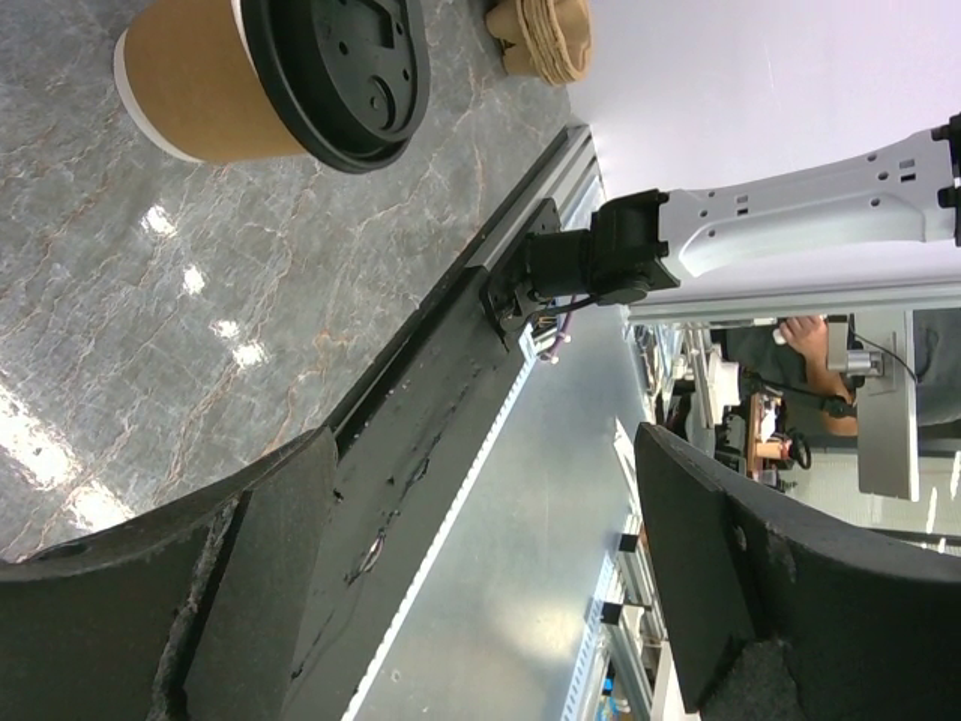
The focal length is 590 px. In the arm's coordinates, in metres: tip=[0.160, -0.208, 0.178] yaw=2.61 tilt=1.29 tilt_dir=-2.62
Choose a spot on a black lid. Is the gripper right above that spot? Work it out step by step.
Black lid: pixel (341, 66)
Going straight down, the gripper lands at: (111, 432)
Error right in the picture ~ 0.008 m
Error up in the picture ~ 0.126 m
Picture right, in the arm's axes = (cos(yaw), sin(yaw)) = (cos(2.61), sin(2.61)) = (-0.862, 0.507)
Picture up, in the arm's axes = (-sin(yaw), cos(yaw)) = (-0.507, -0.862)
Move = error right * picture right + error up * picture up = 0.008 * (-0.862, 0.507) + 0.126 * (-0.507, -0.862) = (-0.071, -0.105) m
New position = tip + move = (0.160, -0.208) + (-0.071, -0.105) = (0.089, -0.313) m
Distance to move = sqrt((-0.071)**2 + (-0.105)**2) = 0.127 m
Lined up (within 0.02 m)? 0.127 >= 0.02, so no
